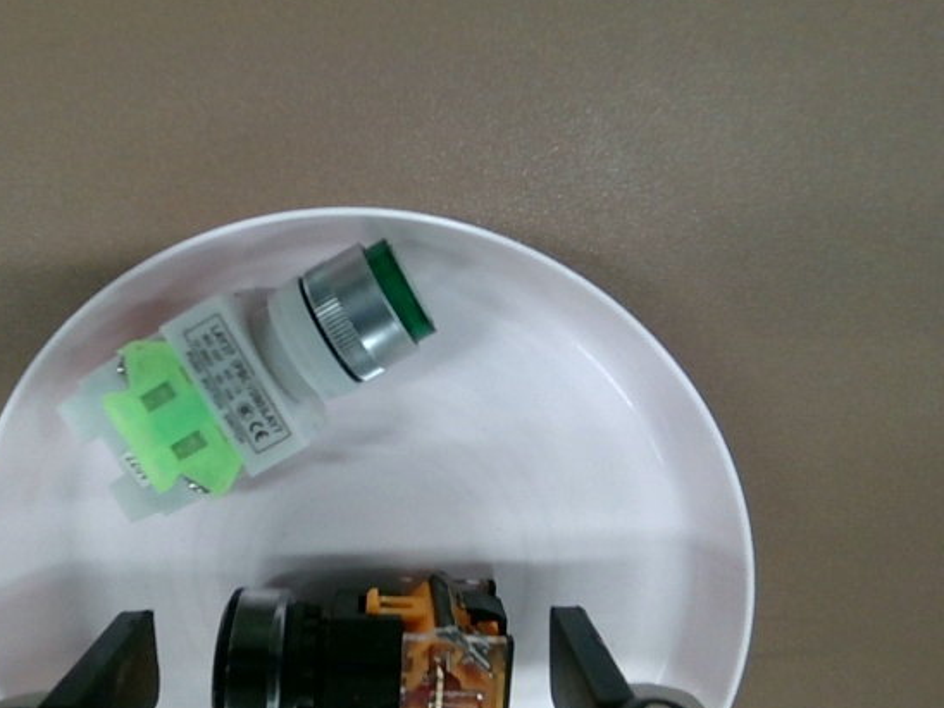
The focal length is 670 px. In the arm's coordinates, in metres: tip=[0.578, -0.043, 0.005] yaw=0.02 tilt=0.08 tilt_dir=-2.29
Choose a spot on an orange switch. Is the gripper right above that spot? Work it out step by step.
Orange switch: pixel (366, 679)
Where the gripper would land: (352, 620)
Error right in the image ≈ 0.004 m
Error up in the image ≈ -0.005 m
Image right, in the arm's axes = (cos(yaw), sin(yaw)) = (cos(0.02), sin(0.02)) = (1.000, 0.020)
Image up, in the arm's axes = (-sin(yaw), cos(yaw)) = (-0.020, 1.000)
Move = error right × image right + error up × image up = 0.004 × (1.000, 0.020) + (-0.005) × (-0.020, 1.000) = (0.004, -0.005) m
Goal = tip + move = (0.578, -0.043) + (0.004, -0.005) = (0.582, -0.048) m
Length of the move = √(0.004² + (-0.005)²) = 0.006 m
Lined up (within 0.02 m)? 0.006 < 0.02, so yes
